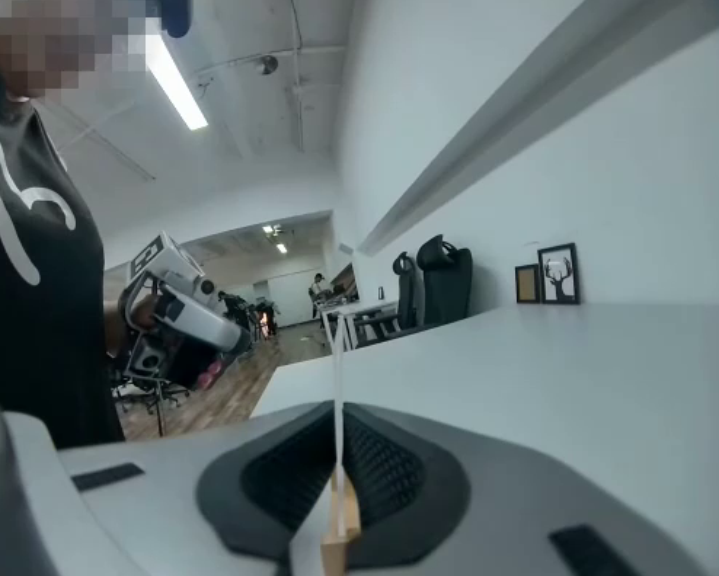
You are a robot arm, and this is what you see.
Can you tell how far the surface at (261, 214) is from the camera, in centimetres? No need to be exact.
263 cm

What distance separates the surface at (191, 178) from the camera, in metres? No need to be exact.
2.43 m

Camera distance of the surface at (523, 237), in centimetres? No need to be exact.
75 cm

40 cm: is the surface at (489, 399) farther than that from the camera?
no

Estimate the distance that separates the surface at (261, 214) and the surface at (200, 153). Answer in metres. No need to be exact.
1.24 m

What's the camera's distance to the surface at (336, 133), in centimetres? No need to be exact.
242 cm

